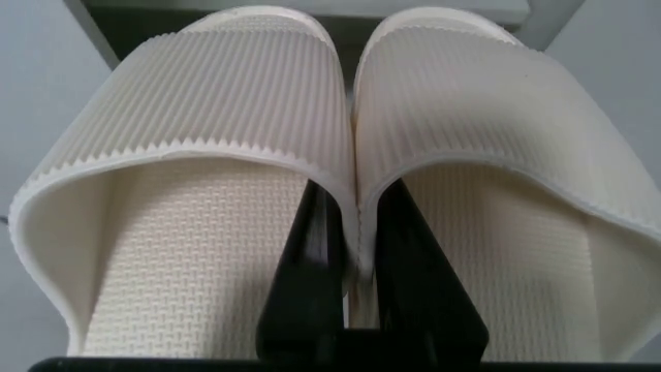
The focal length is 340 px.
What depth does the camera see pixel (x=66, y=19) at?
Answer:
approx. 6 in
